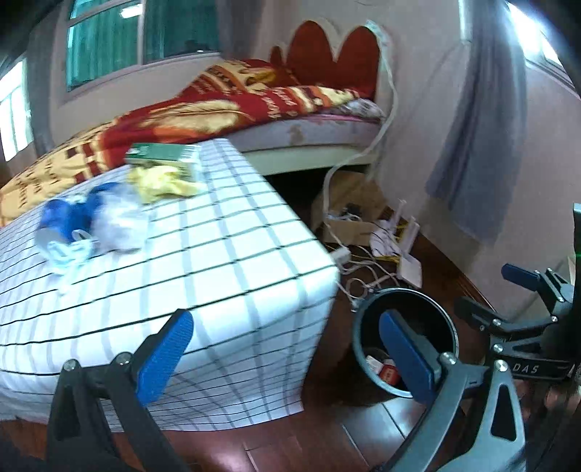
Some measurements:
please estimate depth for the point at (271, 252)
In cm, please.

21.0 cm

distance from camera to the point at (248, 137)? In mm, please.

629 mm

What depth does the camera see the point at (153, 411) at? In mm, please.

244 mm

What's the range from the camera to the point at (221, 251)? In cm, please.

21.0 cm

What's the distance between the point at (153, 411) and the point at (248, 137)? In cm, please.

73.6 cm

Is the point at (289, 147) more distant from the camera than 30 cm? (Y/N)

Y

